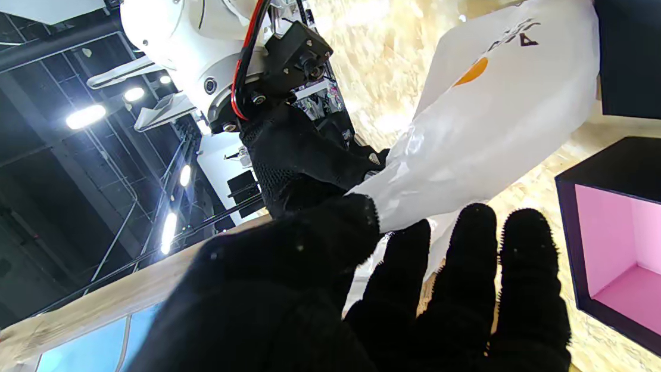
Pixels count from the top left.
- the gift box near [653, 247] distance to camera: 25.3 centimeters
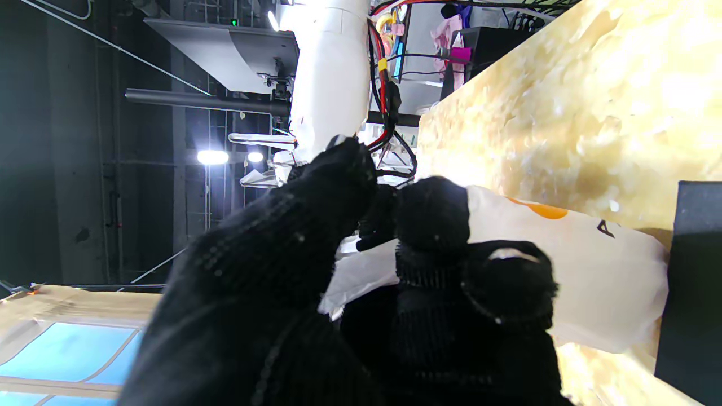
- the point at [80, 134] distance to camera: 299.7 centimeters
